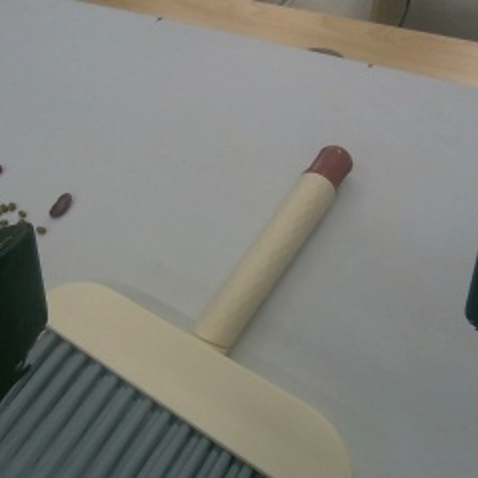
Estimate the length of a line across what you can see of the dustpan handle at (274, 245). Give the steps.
Physical size ≈ 2.1 cm
Endpoints: (260, 235), (292, 258)
Size in pixels = sqrt((292 - 260)^2 + (258 - 235)^2) = 39 px
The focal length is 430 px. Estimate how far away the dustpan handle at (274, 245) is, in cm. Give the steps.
Distance = focal length * physical size / size in pixels = 430 * 2.1 / 39 = 23.2 cm
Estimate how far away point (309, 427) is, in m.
0.184
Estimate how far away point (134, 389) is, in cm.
20.1
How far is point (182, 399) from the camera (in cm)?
19.5
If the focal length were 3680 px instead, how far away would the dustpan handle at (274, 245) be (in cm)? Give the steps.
Distance = focal length * physical size / size in pixels = 3680 * 2.1 / 39 = 198.2 cm
